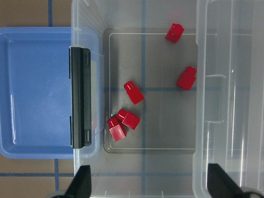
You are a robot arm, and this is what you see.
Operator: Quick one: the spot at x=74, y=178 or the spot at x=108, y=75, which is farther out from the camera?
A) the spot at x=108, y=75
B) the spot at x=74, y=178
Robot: A
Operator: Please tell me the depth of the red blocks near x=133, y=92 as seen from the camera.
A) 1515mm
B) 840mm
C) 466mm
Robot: C
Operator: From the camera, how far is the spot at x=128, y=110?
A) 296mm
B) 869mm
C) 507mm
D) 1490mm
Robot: C
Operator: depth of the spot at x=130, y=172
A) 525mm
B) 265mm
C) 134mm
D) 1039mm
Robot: A
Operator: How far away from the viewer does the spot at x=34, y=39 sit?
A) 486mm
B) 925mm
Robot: A
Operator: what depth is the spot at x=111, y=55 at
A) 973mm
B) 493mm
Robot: B
